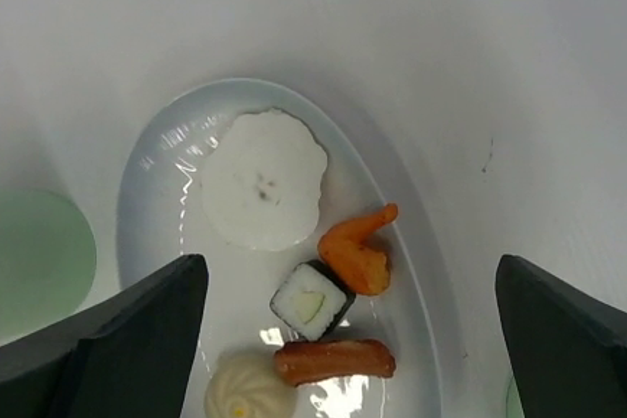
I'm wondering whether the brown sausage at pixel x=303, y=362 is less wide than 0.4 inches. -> no
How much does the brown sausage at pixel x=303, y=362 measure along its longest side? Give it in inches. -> 2.9 inches
